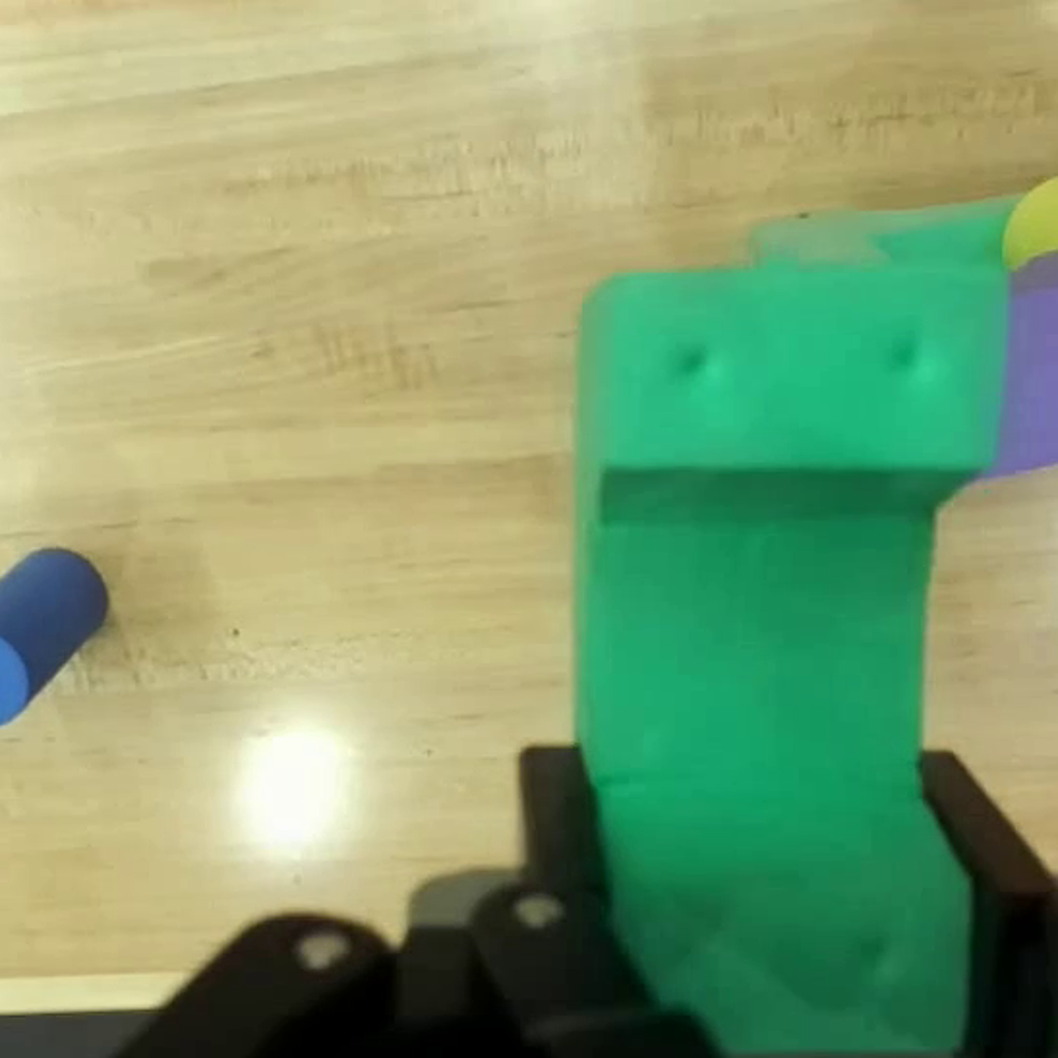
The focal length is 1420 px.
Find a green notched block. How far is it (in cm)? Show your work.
Pixel: (793, 387)
Edge pixels: (777, 1050), (794, 266)
Size in the image = √((794 - 777)² + (1050 - 266)²) = 784 px
Real size ≈ 7.7 cm
Depth = focal length × real size / size in the image = 1420 × 7.7 / 784 = 13.9 cm
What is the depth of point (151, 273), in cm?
48.8
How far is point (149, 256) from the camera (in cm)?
48.6
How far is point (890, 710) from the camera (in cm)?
15.3
